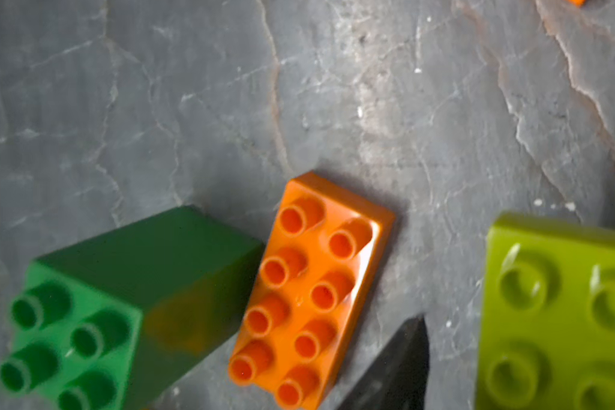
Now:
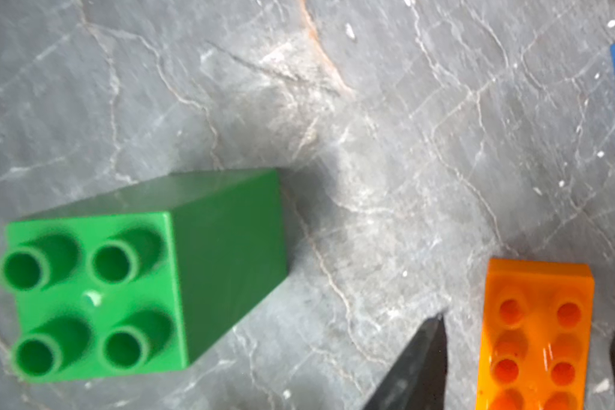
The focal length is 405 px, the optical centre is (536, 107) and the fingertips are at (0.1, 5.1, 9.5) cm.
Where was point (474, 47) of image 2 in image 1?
[406, 175]
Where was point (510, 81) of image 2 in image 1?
[429, 217]
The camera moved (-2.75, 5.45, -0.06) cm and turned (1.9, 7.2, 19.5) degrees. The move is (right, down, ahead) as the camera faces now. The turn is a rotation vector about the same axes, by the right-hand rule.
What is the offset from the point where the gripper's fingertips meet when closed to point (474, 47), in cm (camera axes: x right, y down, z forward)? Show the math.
In image 1: (406, 175)
Lens distortion: small
Without the rotation = (406, 175) rotated by (-1.9, -7.2, -19.5) degrees = (382, 243)
Shift in y = 243 - 47 = 196 px
Pixels from centre = 243 - 107 = 136 px
Depth = (focal length · move down - pixels from centre · move ahead) / shift = (405 · 5.45 - 136 · (-0.06)) / 196 = (2207.25 - (-8.16)) / 196 = 2215.41 / 196 = 11.3 cm
Right of the camera = (x - centre x) · depth / focal length = (474 - 536) · 11.3 / 405 = -1.7 cm
Down from the camera = (y - centre y) · depth / focal length = (47 - 107) · 11.3 / 405 = -1.7 cm
From the fingertips = (right, down, depth) - fingertips = (-1.7, -1.7, 11.3) - (0.1, 5.1, 9.5) = (-1.8, -6.8, 1.8) cm
Between the fingers? no
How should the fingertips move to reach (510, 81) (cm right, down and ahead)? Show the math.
In image 1: (429, 217)
Lens distortion: small
Without the rotation = (429, 217) rotated by (-1.9, -7.2, -19.5) degrees = (420, 275)
Shift in y = 275 - 81 = 194 px
Pixels from centre = 275 - 107 = 168 px
Depth = (focal length · move down - pixels from centre · move ahead) / shift = (405 · 5.45 - 168 · (-0.06)) / 194 = (2207.25 - (-10.08)) / 194 = 2217.33 / 194 = 11.4 cm
Right of the camera = (x - centre x) · depth / focal length = (510 - 536) · 11.4 / 405 = -0.7 cm
Down from the camera = (y - centre y) · depth / focal length = (81 - 107) · 11.4 / 405 = -0.7 cm
From the fingertips = (right, down, depth) - fingertips = (-0.7, -0.7, 11.4) - (0.1, 5.1, 9.5) = (-0.8, -5.8, 1.9) cm
Between the fingers? no
